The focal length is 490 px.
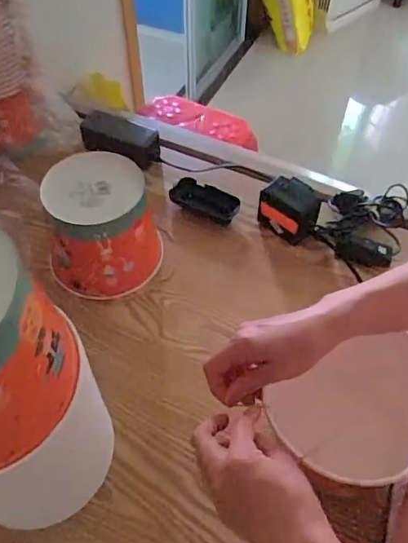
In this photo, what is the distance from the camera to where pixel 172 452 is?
1.786 feet

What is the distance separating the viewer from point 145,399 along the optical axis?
57.6 cm

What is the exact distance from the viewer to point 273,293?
67.3 centimetres

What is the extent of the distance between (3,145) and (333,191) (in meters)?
0.54

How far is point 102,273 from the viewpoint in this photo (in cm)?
63.7

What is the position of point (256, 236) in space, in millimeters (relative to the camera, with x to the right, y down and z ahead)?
(79, -52, 733)

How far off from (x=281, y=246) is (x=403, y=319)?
30.9cm

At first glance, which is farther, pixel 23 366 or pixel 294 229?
pixel 294 229

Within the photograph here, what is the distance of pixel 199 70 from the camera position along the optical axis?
2.63 m

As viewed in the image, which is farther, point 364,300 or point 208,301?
point 208,301

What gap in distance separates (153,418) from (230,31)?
2.52 metres

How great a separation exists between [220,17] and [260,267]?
7.305ft

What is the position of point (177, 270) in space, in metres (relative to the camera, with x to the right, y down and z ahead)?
(-0.038, -0.002, 0.687)

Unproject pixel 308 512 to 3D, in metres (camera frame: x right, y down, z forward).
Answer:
(0.074, 0.171, 0.345)

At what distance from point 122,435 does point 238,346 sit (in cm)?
21.2

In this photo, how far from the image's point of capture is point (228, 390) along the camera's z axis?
1.431 ft

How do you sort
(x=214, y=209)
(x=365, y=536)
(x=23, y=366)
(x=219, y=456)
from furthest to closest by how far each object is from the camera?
(x=214, y=209) → (x=365, y=536) → (x=219, y=456) → (x=23, y=366)

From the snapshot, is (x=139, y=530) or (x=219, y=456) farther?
(x=139, y=530)

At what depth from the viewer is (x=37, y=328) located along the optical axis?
31.3 cm

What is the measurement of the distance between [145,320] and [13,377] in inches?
13.54

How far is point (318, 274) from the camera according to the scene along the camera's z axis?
2.275 ft

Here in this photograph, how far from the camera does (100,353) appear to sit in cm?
60.1

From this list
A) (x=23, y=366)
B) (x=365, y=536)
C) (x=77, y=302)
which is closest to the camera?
(x=23, y=366)
